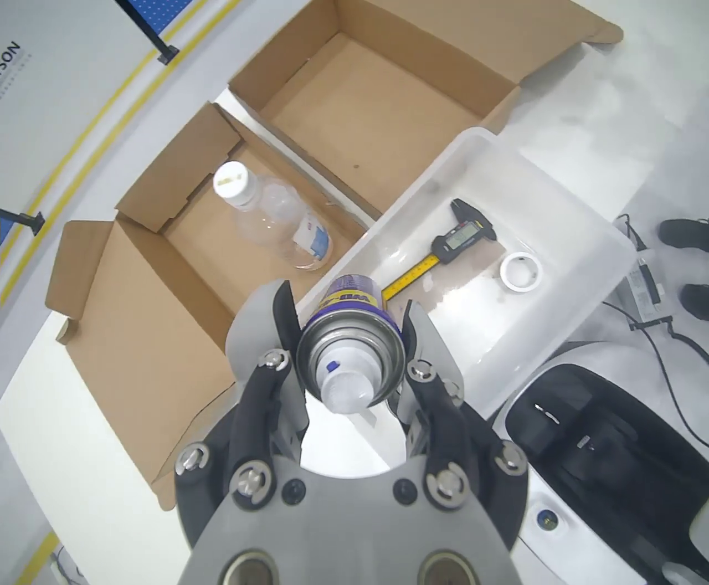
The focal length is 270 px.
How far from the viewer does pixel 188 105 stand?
1548 mm

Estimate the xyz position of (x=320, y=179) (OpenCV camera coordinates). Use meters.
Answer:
(-0.041, -0.180, 0.379)

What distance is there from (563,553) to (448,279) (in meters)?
0.771

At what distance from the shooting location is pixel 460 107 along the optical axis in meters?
0.354

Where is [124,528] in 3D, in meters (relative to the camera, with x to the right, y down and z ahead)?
(-0.361, 0.358, 0.382)

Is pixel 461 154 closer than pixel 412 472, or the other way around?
pixel 412 472

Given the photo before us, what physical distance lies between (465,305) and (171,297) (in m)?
0.372

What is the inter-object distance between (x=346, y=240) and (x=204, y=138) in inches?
10.23

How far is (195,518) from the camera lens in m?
0.060

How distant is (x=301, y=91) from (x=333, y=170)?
0.156 meters

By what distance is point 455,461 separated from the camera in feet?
0.219

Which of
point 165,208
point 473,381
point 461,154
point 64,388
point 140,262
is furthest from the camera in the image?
point 64,388

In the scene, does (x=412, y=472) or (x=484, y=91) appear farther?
(x=484, y=91)

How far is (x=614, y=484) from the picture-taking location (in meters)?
0.587

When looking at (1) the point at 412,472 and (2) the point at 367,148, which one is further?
(2) the point at 367,148

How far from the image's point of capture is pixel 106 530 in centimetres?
38.8

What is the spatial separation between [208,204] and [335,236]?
220 mm

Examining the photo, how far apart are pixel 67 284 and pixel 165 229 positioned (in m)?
0.169

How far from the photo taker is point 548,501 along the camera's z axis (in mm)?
580

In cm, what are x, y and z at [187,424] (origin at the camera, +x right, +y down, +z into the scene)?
(-21.2, 15.7, 33.8)

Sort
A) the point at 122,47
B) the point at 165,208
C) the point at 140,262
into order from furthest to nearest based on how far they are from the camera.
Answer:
the point at 122,47 → the point at 165,208 → the point at 140,262

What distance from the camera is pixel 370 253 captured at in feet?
1.001

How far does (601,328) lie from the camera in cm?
88.2
